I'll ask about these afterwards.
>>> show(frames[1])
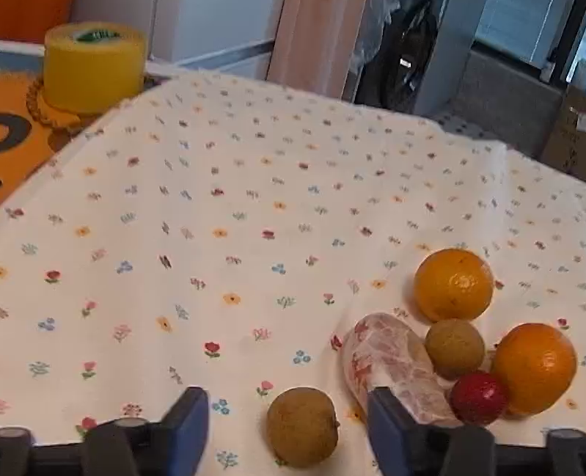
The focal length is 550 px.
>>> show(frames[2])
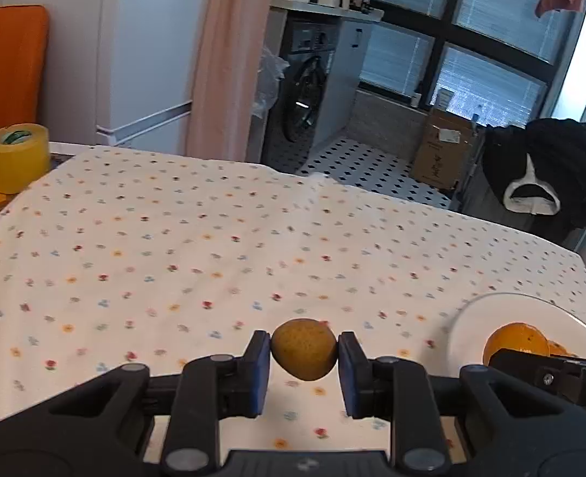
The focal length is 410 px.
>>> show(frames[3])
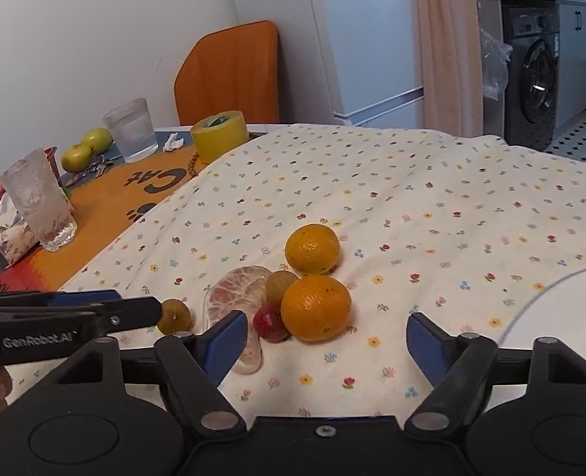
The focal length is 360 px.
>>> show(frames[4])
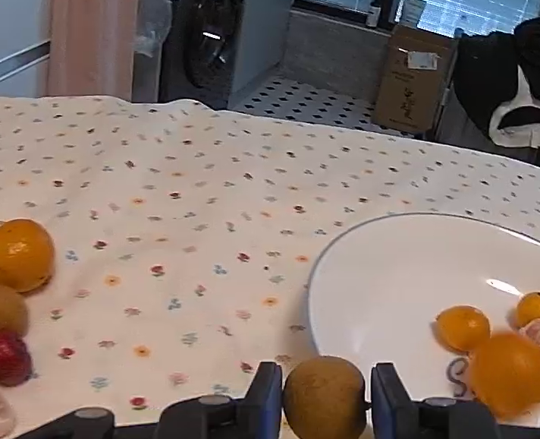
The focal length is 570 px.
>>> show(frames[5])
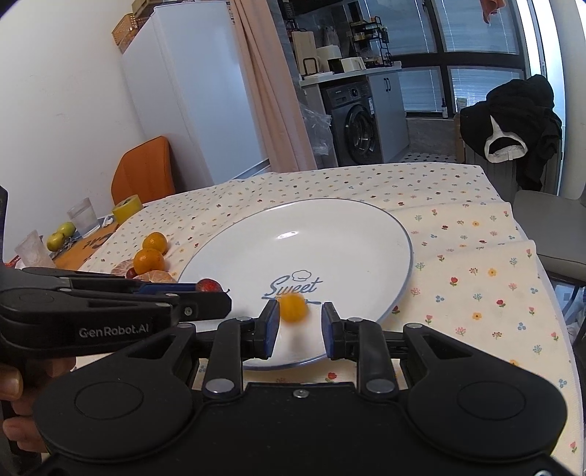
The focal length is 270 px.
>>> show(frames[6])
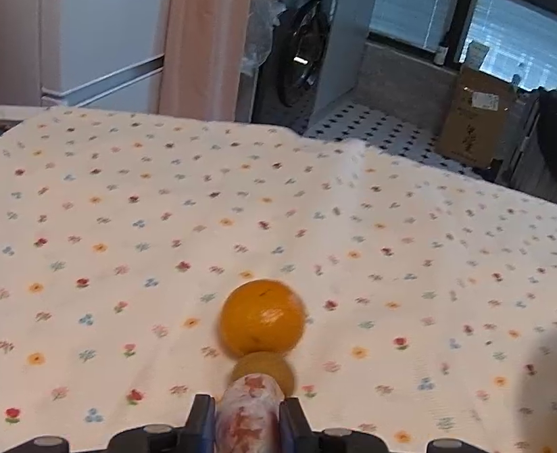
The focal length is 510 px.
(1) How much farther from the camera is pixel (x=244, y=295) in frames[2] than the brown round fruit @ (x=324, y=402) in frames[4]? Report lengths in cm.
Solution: 16.6
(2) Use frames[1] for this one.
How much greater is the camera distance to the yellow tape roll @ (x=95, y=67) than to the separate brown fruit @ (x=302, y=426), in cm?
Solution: 18.0
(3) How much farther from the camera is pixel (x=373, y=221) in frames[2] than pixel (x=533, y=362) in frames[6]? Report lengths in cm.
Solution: 16.1
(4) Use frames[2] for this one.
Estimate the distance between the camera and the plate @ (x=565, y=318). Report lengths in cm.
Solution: 29.9
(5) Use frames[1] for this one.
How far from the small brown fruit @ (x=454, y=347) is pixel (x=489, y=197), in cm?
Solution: 18.0
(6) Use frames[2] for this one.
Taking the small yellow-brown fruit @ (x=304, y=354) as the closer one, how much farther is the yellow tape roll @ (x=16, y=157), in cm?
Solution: 19.6
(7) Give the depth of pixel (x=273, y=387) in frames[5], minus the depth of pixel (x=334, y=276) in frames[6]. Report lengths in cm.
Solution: -24.1
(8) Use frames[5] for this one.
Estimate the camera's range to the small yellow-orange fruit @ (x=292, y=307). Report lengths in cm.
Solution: 19.4
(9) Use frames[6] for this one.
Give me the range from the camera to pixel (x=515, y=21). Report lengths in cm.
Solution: 232.7
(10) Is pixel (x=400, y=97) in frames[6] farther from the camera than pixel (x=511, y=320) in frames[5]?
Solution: yes
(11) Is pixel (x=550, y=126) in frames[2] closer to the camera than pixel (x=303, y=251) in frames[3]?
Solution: no
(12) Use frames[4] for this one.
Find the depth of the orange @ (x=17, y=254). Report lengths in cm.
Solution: 26.3
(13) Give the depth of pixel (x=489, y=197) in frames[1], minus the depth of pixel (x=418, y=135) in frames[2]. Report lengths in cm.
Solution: -219.9
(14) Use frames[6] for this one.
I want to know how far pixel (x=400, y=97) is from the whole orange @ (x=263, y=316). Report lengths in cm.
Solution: 265.7
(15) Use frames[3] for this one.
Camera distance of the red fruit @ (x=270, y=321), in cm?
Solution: 21.8
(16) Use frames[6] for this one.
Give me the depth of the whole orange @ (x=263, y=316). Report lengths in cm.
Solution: 22.0
